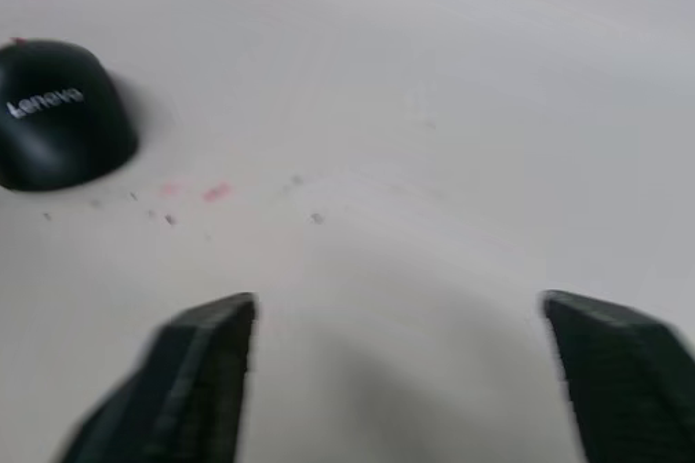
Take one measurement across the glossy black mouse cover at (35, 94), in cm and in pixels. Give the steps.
Actual span ~ 6.3 cm
Edge pixels: (13, 44), (76, 183)
Span in pixels = sqrt((76 - 13)**2 + (183 - 44)**2) = 153 px
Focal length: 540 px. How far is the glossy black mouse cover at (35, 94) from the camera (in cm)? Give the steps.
Depth = focal length * actual span / span in pixels = 540 * 6.3 / 153 = 22.2 cm
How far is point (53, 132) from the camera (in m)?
0.204
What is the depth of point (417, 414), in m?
0.132
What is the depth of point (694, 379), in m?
0.066
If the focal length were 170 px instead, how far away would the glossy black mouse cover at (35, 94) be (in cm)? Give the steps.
Depth = focal length * actual span / span in pixels = 170 * 6.3 / 153 = 7.0 cm
